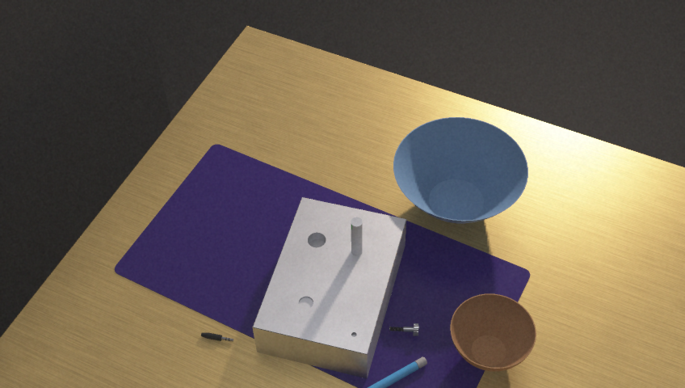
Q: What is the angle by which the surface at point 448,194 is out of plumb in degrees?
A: 90 degrees
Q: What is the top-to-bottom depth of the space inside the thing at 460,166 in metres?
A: 0.065 metres
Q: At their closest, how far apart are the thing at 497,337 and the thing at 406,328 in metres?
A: 0.044 metres
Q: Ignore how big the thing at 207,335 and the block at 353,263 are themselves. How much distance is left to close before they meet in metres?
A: 0.029 metres
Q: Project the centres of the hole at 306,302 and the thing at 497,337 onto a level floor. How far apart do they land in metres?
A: 0.202 metres
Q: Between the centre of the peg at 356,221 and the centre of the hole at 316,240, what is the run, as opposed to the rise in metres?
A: 0.048 metres
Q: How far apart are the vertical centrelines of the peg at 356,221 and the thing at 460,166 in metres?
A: 0.164 metres
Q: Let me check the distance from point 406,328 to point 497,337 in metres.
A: 0.101 metres
